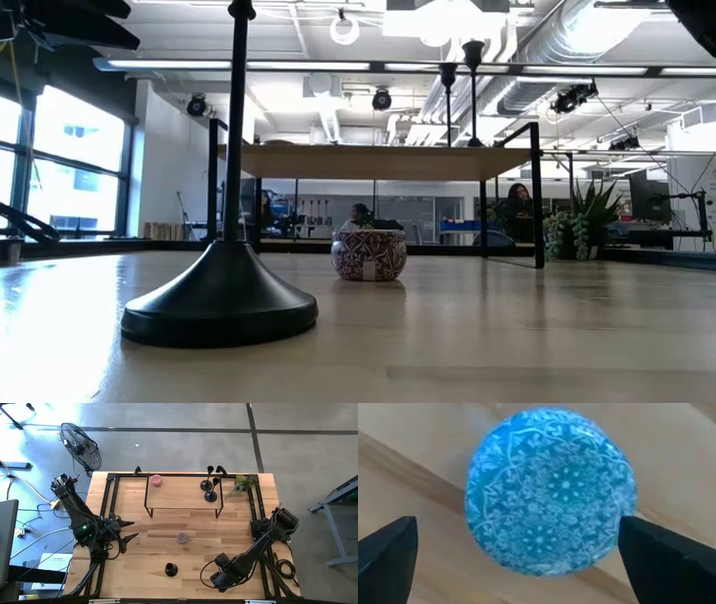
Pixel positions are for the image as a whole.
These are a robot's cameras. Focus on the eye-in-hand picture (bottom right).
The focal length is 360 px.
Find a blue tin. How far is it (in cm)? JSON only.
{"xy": [551, 490], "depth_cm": 12.8}
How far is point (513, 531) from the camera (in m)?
0.132
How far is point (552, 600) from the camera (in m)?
0.202
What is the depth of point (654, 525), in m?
0.096
